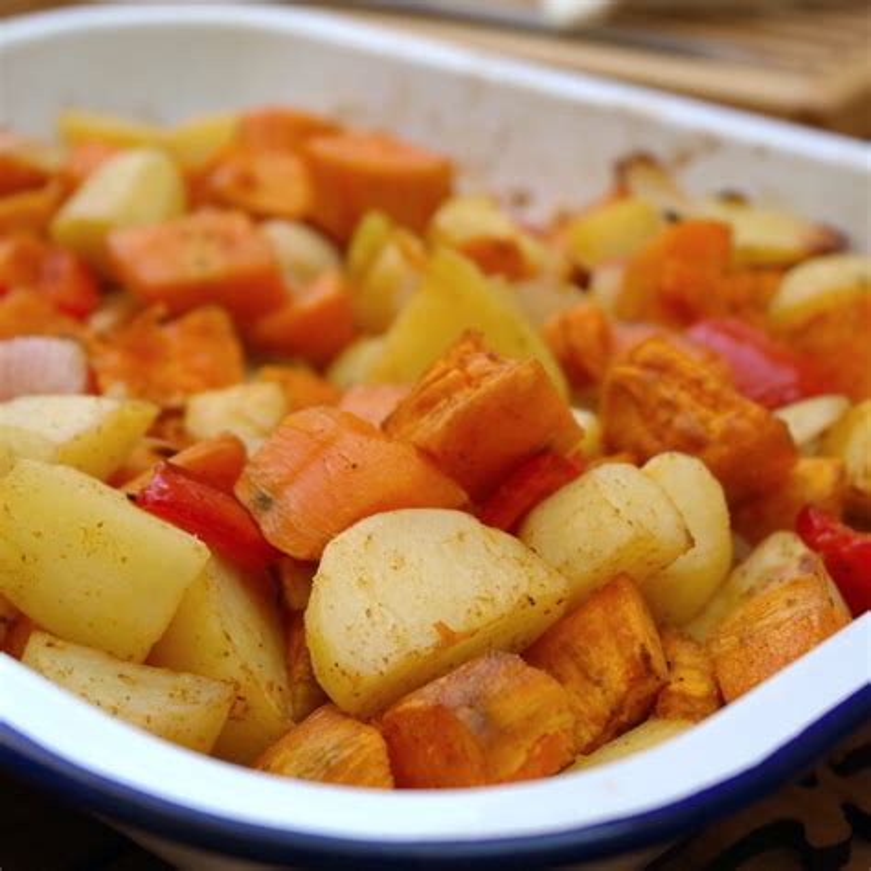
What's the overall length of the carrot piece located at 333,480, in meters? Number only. 0.039
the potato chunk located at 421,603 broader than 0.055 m No
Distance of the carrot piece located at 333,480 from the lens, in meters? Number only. 0.437
